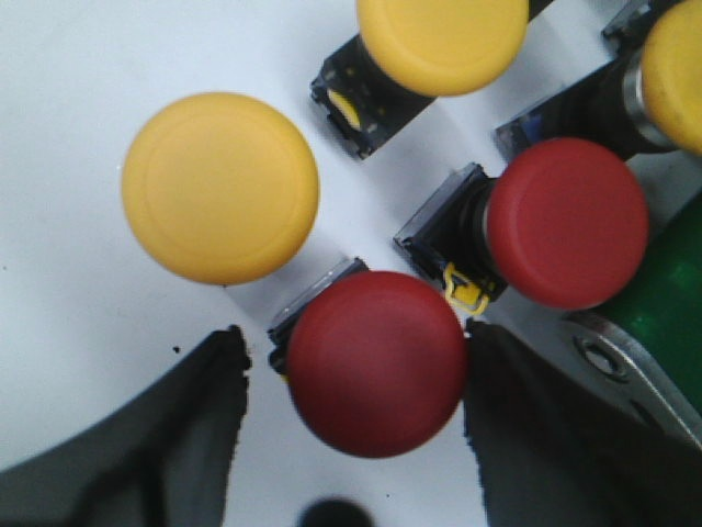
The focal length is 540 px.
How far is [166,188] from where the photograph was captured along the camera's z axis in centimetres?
10.3

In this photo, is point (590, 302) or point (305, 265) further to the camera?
point (305, 265)

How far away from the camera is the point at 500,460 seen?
0.097 m

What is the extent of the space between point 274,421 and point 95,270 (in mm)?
76

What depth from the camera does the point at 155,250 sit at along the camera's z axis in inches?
4.09

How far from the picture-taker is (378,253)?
18.9 cm

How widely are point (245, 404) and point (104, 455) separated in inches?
2.02

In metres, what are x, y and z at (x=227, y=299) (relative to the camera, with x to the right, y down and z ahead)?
(-0.041, 0.020, 0.179)

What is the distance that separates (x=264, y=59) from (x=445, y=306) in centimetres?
11.3

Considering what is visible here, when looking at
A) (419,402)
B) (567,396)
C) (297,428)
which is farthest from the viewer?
(297,428)

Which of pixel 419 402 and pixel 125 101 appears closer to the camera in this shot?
pixel 419 402

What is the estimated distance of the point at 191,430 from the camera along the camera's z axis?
8.4 centimetres

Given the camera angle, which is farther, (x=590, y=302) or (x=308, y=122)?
(x=308, y=122)

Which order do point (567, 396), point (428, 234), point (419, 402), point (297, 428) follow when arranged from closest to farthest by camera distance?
1. point (567, 396)
2. point (419, 402)
3. point (428, 234)
4. point (297, 428)

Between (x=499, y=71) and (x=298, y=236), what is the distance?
0.057 metres

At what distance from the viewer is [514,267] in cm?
11.8

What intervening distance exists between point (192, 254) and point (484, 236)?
0.068 meters

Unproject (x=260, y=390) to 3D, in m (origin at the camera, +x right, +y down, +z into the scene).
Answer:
(-0.030, 0.050, 0.180)

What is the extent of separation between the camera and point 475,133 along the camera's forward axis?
19.7 cm

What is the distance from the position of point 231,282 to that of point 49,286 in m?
0.093

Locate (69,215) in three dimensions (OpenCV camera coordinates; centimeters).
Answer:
(-8.9, -0.7, 17.1)

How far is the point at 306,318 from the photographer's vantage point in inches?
4.51

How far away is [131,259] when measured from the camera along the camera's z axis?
0.570 feet
